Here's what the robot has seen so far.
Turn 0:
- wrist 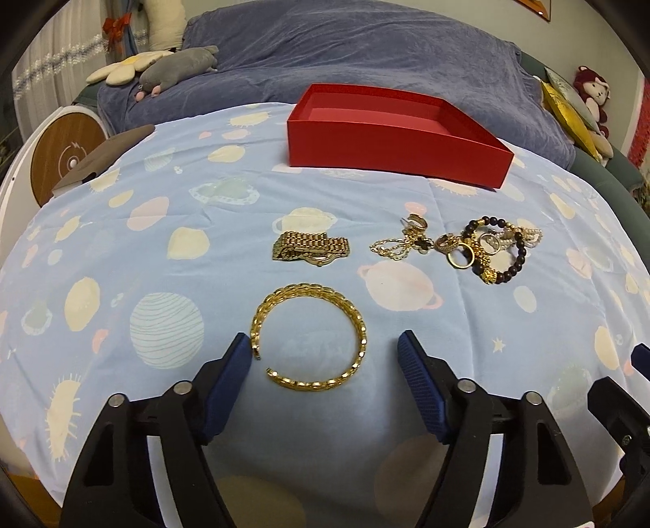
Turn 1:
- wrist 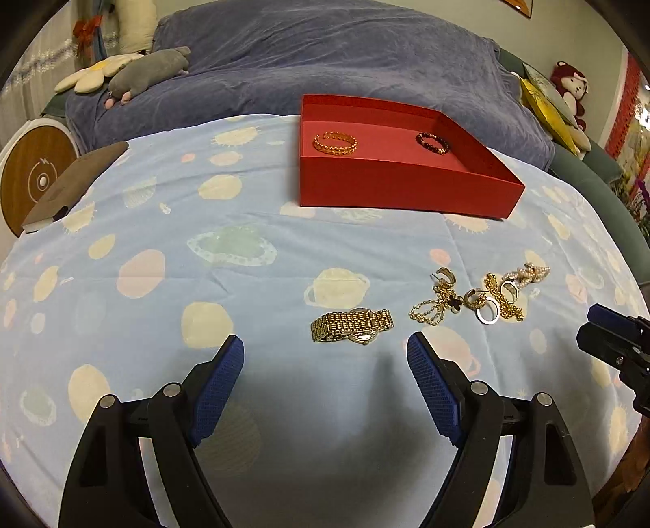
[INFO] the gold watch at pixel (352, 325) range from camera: 140 millimeters
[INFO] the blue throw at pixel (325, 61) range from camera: 806 millimeters
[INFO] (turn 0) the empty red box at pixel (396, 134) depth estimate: 198 millimeters
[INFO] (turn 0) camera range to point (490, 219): 178 millimeters
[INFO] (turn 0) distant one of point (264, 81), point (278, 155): point (264, 81)
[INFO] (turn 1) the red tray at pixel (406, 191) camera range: 206 millimeters
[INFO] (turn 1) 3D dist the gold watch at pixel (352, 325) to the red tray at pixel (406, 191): 134 millimeters
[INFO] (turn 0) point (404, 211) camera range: 193 millimeters
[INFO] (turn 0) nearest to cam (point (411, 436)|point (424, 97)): point (411, 436)
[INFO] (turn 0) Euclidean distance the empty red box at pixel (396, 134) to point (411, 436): 228 millimeters
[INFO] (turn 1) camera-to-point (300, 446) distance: 104 millimeters
